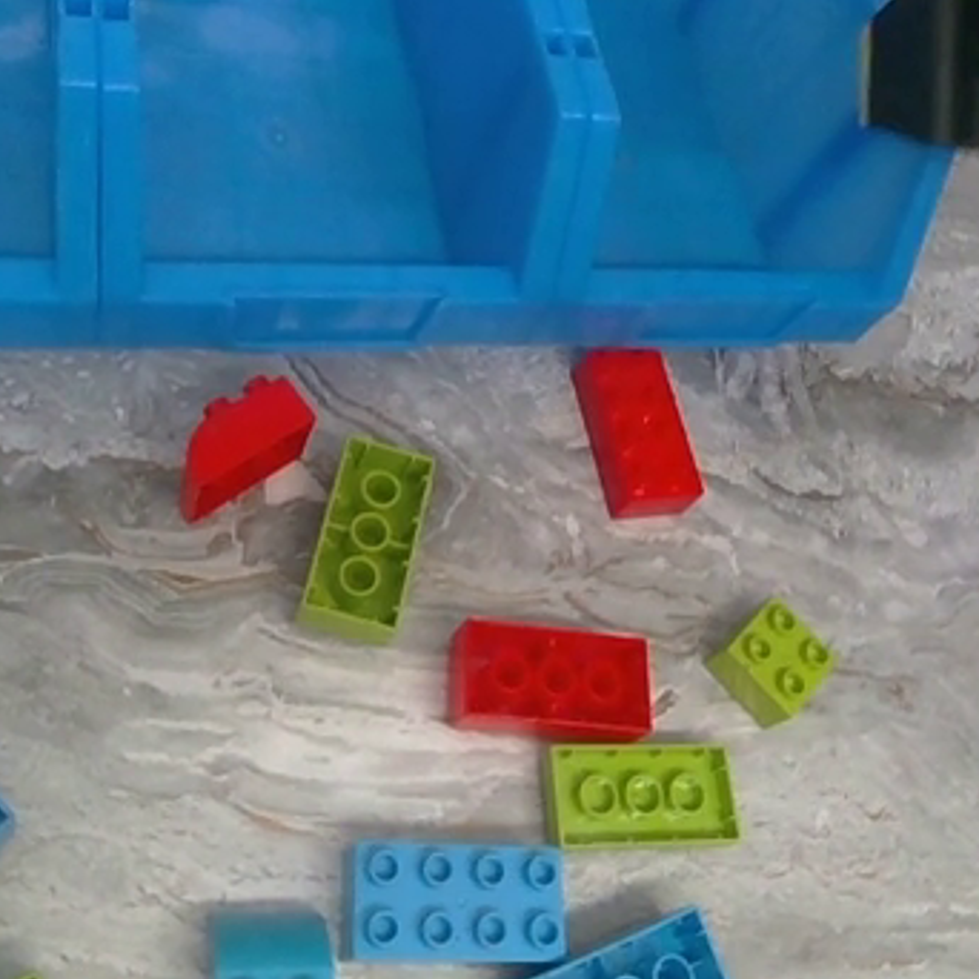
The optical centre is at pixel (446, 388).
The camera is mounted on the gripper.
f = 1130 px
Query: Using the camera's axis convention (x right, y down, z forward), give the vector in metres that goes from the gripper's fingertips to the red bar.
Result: (0.072, -0.019, 0.330)
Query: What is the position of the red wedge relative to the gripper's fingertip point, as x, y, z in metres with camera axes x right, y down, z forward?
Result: (-0.065, -0.018, 0.269)
